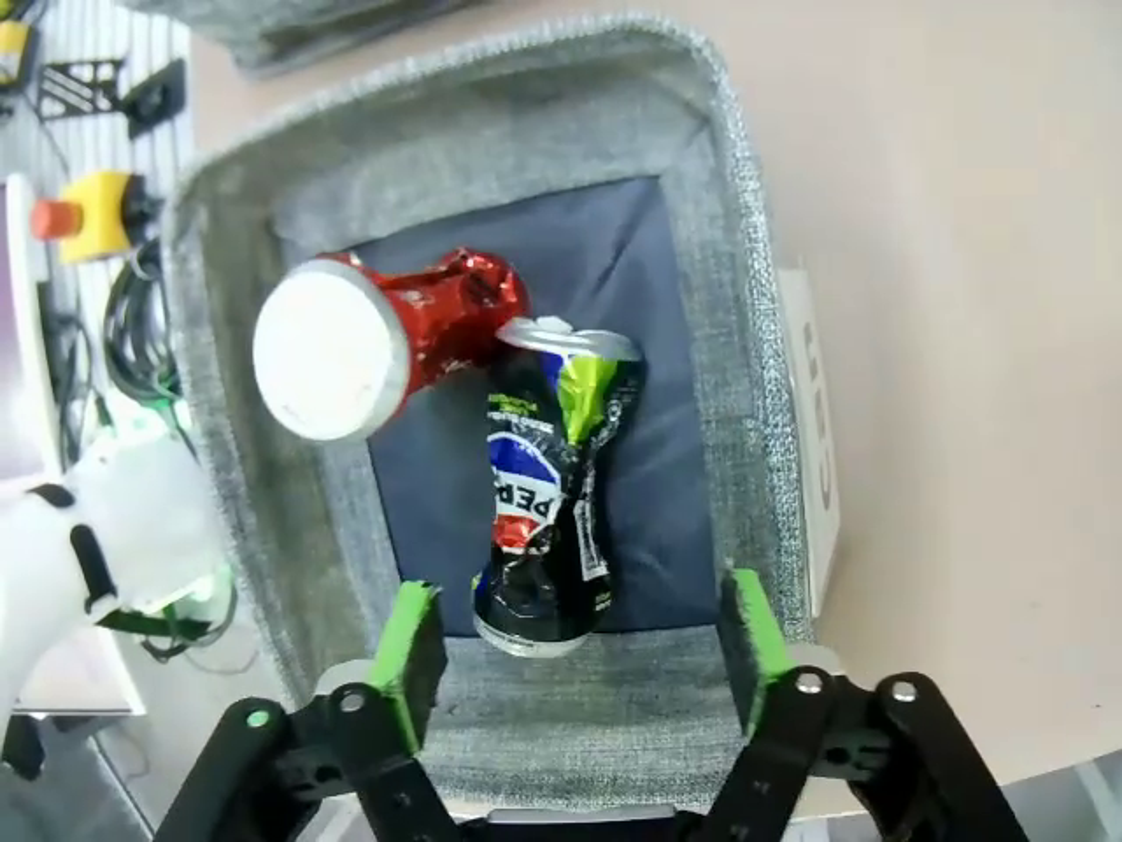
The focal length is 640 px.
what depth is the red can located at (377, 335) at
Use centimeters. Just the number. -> 16.0
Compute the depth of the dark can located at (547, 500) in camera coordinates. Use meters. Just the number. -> 0.240
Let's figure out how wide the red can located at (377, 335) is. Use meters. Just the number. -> 0.044
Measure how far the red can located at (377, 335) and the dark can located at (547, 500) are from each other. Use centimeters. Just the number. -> 10.4
